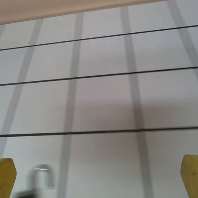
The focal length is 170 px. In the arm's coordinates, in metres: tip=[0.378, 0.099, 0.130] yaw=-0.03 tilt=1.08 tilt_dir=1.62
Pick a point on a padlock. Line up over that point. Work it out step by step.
Padlock: pixel (38, 183)
Spot straight below the gripper: (112, 193)
Error right in the picture ≈ -0.090 m
Error up in the picture ≈ 0.012 m
Picture right, in the arm's axes = (cos(yaw), sin(yaw)) = (cos(-0.03), sin(-0.03)) = (1.000, -0.030)
Picture up, in the arm's axes = (-sin(yaw), cos(yaw)) = (0.030, 1.000)
Move = error right · picture right + error up · picture up = -0.090 · (1.000, -0.030) + 0.012 · (0.030, 1.000) = (-0.090, 0.015) m
Goal = tip + move = (0.378, 0.099) + (-0.090, 0.015) = (0.288, 0.114) m
Length of the move = √((-0.090)² + 0.015²) = 0.091 m
Lined up already (within 0.02 m)? 0.091 ≥ 0.02, so no
